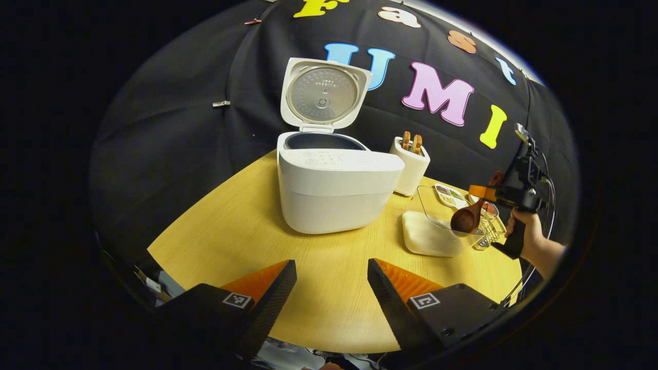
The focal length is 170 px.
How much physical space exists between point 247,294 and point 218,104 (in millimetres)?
921

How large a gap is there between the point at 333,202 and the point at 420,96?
0.698 m

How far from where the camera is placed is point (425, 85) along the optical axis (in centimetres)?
50.4

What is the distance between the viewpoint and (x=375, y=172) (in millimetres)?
244

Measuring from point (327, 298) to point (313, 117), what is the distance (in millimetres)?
504

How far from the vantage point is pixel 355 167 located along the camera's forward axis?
0.236 meters

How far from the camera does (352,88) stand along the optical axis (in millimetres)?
384

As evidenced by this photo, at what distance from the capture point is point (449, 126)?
1.887 feet

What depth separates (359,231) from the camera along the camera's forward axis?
374 millimetres

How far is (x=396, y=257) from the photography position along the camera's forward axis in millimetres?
317

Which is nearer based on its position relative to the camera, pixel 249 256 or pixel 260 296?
pixel 260 296

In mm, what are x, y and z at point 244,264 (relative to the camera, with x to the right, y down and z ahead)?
(-161, 160, 249)

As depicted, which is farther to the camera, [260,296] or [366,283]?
[366,283]

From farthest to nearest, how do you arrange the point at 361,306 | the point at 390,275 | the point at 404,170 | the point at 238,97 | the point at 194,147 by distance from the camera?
1. the point at 238,97
2. the point at 194,147
3. the point at 404,170
4. the point at 361,306
5. the point at 390,275

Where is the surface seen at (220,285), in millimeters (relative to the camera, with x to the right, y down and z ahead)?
(-194, 193, 191)

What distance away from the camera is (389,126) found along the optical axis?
26.21 inches

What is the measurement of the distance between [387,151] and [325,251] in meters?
0.615

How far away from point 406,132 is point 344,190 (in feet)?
1.275

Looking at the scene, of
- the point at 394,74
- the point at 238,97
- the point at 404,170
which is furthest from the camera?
the point at 238,97

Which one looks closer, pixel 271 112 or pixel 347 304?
pixel 347 304

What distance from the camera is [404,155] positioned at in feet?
1.446

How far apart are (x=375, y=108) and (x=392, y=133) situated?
15.1 cm

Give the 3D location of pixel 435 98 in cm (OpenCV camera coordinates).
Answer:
(47.6, -47.1, 52.5)
